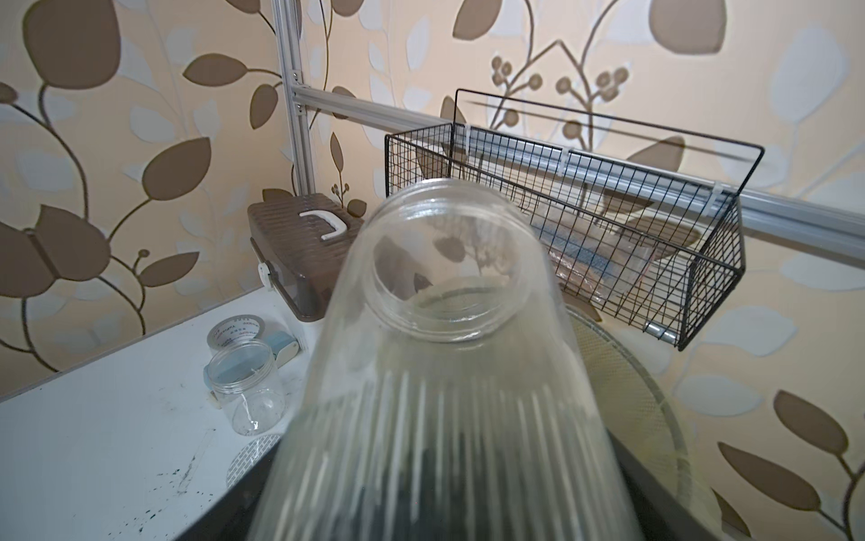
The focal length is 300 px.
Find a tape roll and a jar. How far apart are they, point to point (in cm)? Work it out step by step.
Tape roll: at (241, 327), depth: about 63.8 cm
Jar: at (241, 369), depth: about 49.0 cm
Offset in the image plane: about 10.3 cm
Depth offset = 63.8 - 49.0 = 14.8 cm
Total distance = sqrt(offset in the image plane^2 + depth offset^2) = sqrt(10.3^2 + 14.8^2) = 18.0 cm
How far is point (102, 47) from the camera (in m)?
0.505
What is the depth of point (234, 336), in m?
0.633
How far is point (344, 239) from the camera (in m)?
0.611
